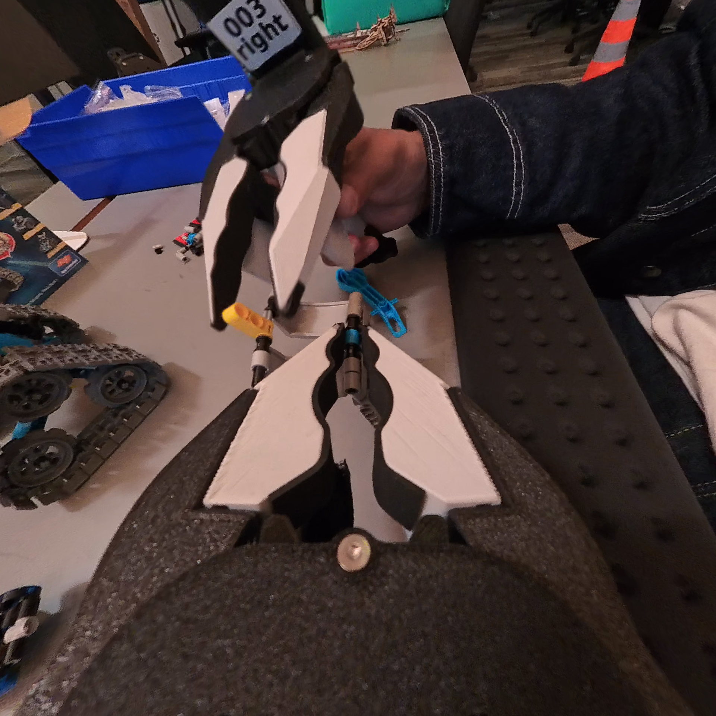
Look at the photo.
Judging from the image, how far is the spot at 248,45 from the spot at 465,320 (millimeters)? Digits only.
209

How far does the spot at 139,383 lie from the point of view of this shot (millimeters)? Digits only.
230

Tell me the distance from the camera to the spot at 198,199. Give it in millimeters. Digits only.
439

Can you estimate how far the spot at 8,391 is from the spot at 530,174 (millimeters)? Digits only.
369

Which object, the spot at 175,372 or the spot at 8,391, has more distance to the camera?
spot at 175,372

How far into the scene is the spot at 248,45, counting from the camera (millimeters)? Digits only.
165

